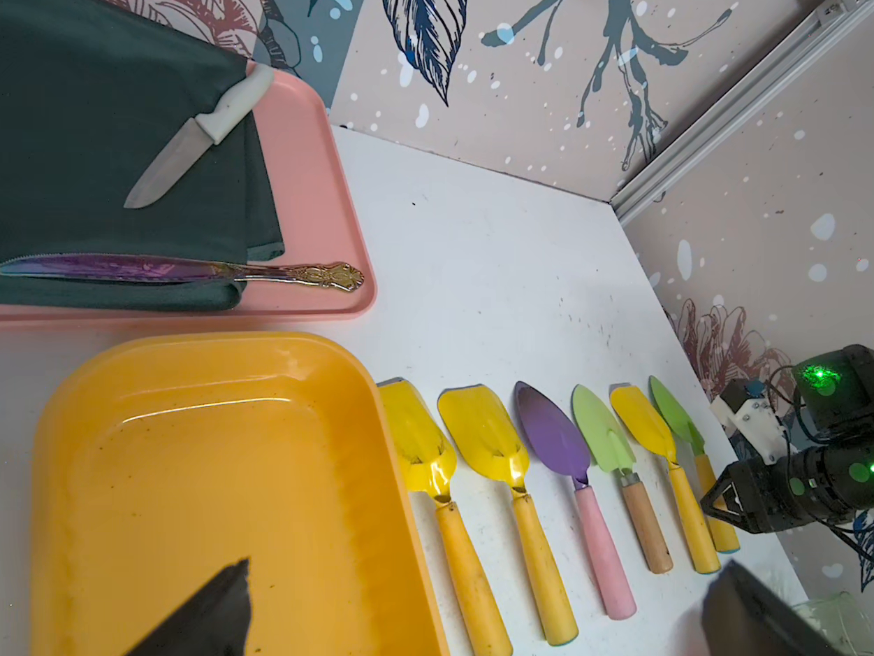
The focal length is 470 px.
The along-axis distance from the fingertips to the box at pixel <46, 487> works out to 7.9 cm.
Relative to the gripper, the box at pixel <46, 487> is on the left.
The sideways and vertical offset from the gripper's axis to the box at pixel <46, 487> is 17.8 cm to the left and 5.6 cm down.
